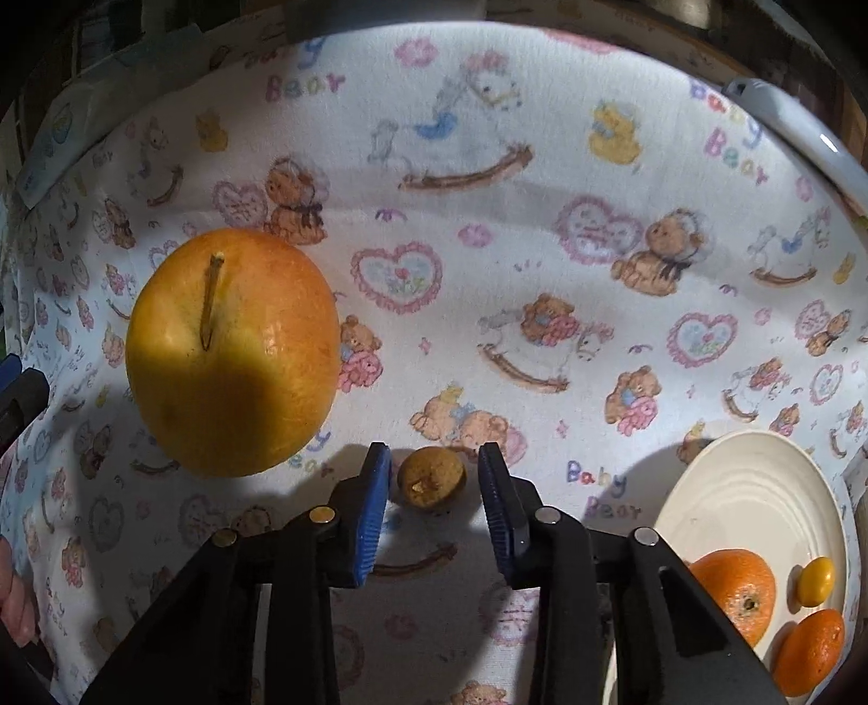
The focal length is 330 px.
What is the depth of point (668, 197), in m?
0.07
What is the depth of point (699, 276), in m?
0.09
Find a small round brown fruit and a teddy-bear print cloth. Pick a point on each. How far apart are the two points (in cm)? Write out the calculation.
Small round brown fruit: pixel (432, 473), depth ≈ 10.6 cm
Teddy-bear print cloth: pixel (574, 263), depth ≈ 10.1 cm
Gap across the image ≈ 8.5 cm
Depth gap = 10.6 - 10.1 = 0.5 cm
Straight-line distance = √(gap across the image² + depth gap²) = √(8.5² + 0.5²) = 8.5 cm
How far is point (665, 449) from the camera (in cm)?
12.9
